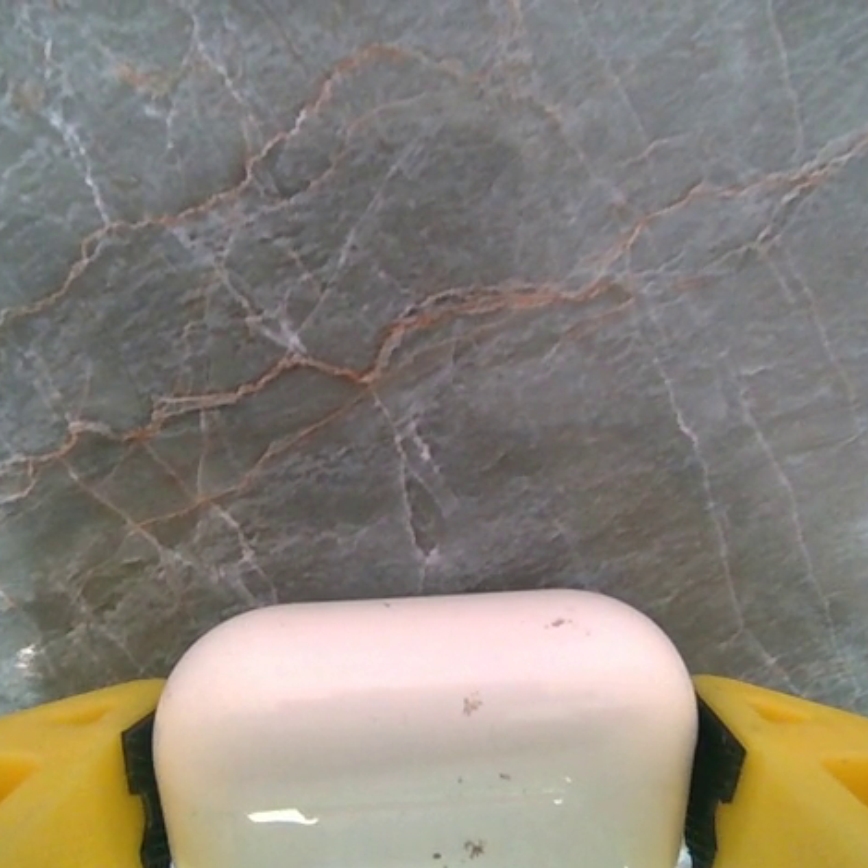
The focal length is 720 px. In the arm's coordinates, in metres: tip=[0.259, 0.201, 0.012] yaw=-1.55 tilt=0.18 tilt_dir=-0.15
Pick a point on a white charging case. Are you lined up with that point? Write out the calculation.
White charging case: pixel (499, 739)
Where the gripper would land: (429, 708)
Offset right in the picture ≈ 0.006 m
Offset up in the picture ≈ 0.010 m (measured parallel to the ground, though from here the point appears below the landing spot)
Picture right, in the arm's axes = (cos(yaw), sin(yaw)) = (cos(-1.55), sin(-1.55)) = (0.021, -1.000)
Picture up, in the arm's axes = (-sin(yaw), cos(yaw)) = (1.000, 0.021)
Move = offset right × picture right + offset up × picture up = 0.006 × (0.021, -1.000) + 0.010 × (1.000, 0.021) = (0.010, -0.006) m
Goal = tip + move = (0.259, 0.201) + (0.010, -0.006) = (0.269, 0.195) m
Length of the move = √(0.010² + (-0.006)²) = 0.012 m
Lined up (within 0.02 m)? 0.012 < 0.02, so yes
